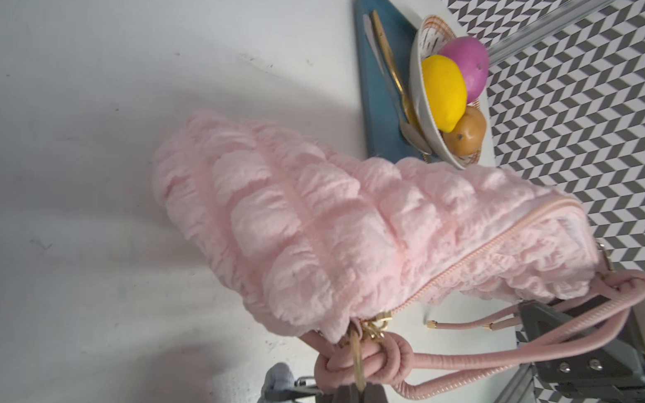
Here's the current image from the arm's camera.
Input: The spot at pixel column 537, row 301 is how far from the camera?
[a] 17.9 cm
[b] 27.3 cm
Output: a
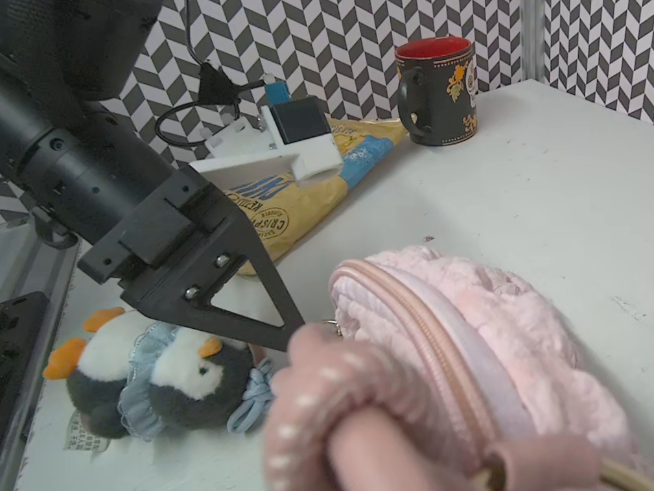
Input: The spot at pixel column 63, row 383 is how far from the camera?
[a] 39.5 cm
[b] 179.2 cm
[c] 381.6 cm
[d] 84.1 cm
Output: a
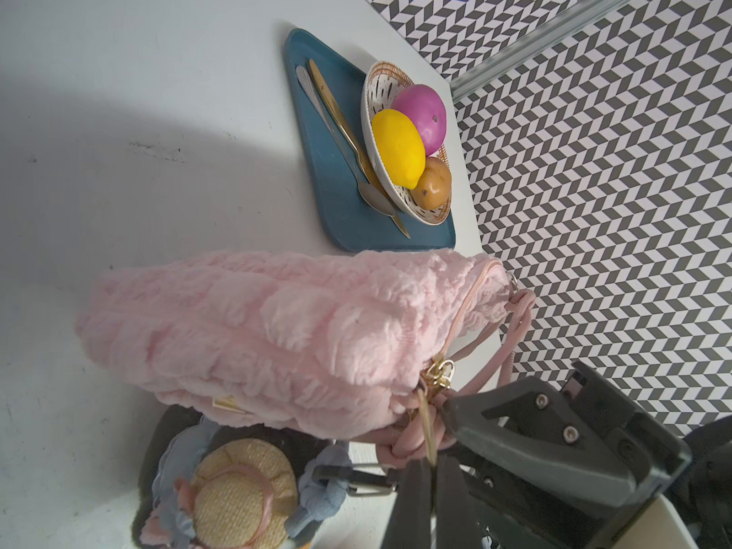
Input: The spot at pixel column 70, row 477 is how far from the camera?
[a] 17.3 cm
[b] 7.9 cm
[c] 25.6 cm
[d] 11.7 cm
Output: a
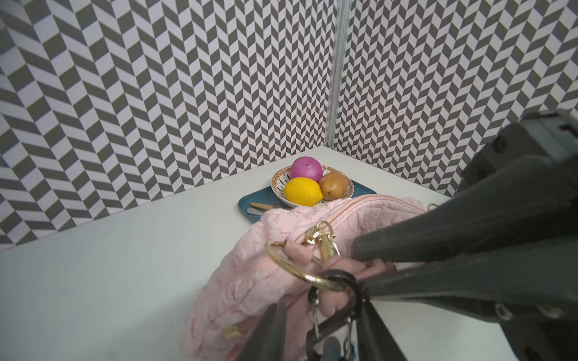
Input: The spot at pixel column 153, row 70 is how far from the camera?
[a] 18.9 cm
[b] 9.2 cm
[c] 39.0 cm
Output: c
